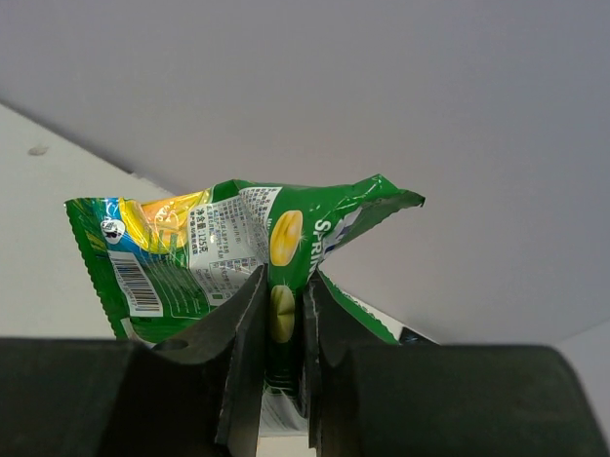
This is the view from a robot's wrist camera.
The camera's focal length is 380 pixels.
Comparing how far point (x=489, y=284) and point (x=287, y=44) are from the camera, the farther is point (x=489, y=284).
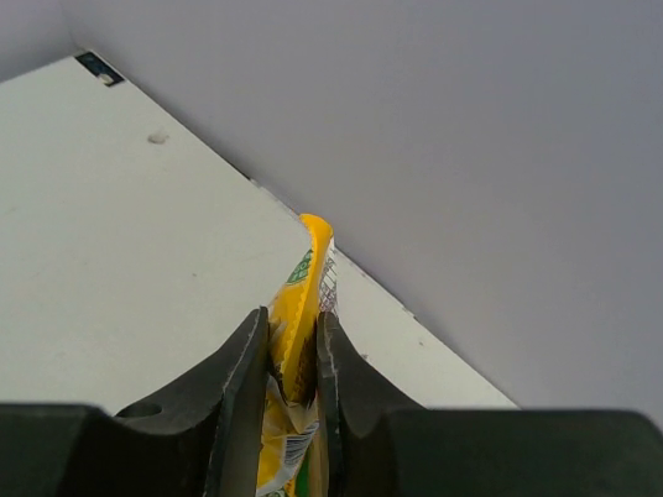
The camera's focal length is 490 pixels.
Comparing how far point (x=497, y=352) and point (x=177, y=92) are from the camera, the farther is point (x=177, y=92).
